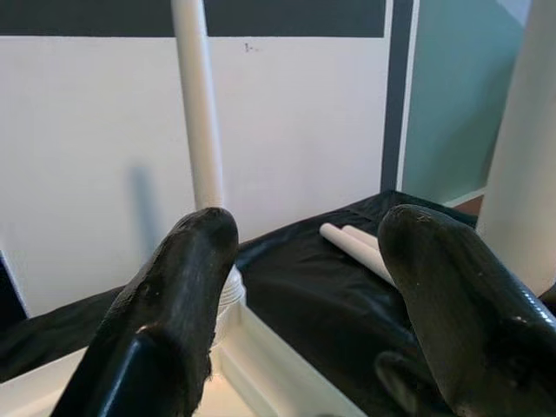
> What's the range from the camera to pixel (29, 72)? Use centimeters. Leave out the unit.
38.2
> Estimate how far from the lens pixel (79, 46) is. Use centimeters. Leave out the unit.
40.2
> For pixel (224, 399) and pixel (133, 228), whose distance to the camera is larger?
pixel (133, 228)
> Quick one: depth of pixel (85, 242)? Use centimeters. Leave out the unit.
45.9
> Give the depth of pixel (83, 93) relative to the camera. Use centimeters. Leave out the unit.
41.5
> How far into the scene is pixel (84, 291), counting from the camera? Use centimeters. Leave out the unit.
46.8
